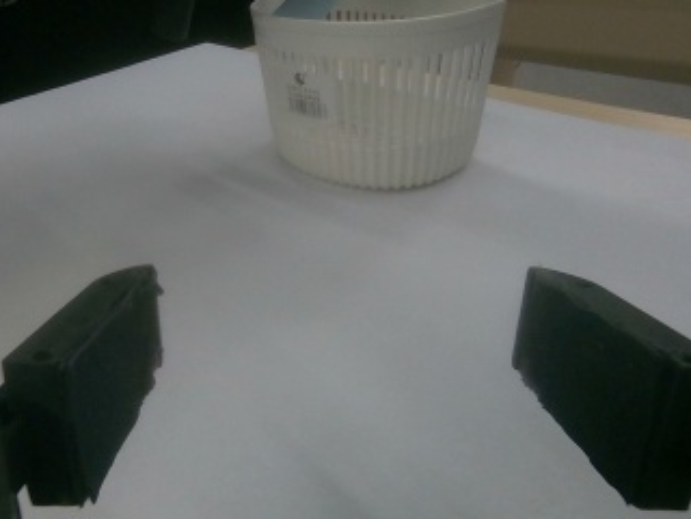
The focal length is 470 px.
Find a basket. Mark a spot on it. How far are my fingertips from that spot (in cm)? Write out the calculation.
Where the fingertips would meet: at (332, 286), depth ~ 11.2 cm
Basket: at (378, 91), depth ~ 26.2 cm
Ahead = object depth - fingertip depth = 26.2 - 11.2 = 15.0 cm
Right of the fingertips ~ 3.8 cm
Down from the fingertips ~ -10.0 cm
Total distance = sqrt(ahead**2 + right**2 + down**2) = sqrt(15.0**2 + 3.8**2 + (-10.0)**2) = 18.4 cm
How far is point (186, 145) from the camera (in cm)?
38.3
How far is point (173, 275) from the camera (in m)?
0.252
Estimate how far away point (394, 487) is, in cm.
15.6
